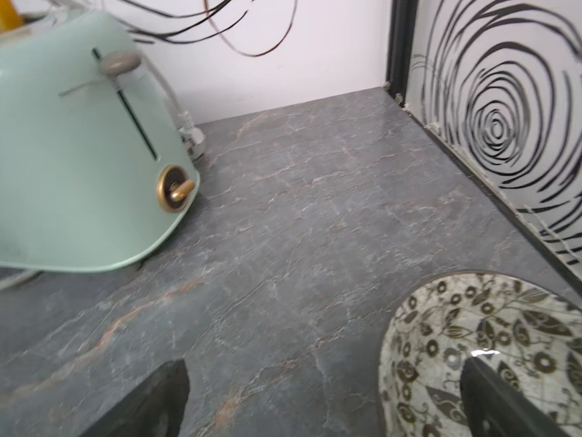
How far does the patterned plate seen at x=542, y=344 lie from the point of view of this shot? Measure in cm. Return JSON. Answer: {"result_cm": 13.7}
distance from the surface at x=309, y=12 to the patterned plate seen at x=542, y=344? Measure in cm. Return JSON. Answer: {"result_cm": 44.1}
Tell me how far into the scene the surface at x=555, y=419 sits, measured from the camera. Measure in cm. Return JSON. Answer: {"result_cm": 12.6}
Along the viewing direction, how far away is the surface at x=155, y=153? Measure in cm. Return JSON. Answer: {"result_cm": 24.1}
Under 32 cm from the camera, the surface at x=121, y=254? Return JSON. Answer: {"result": true}
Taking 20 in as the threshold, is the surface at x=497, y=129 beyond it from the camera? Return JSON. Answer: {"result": false}
